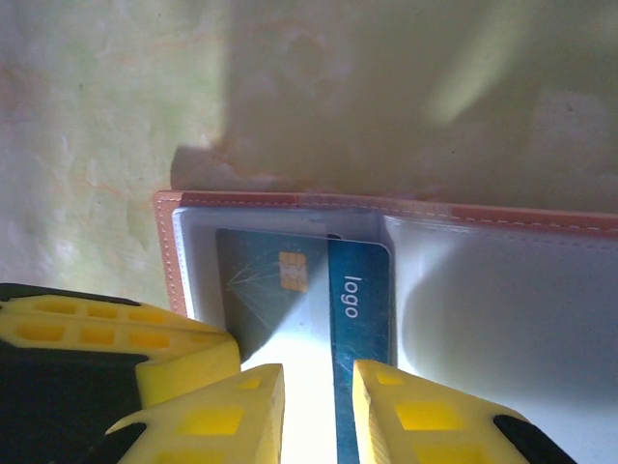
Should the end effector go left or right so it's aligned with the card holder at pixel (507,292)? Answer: right
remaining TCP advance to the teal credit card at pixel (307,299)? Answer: 0.017 m
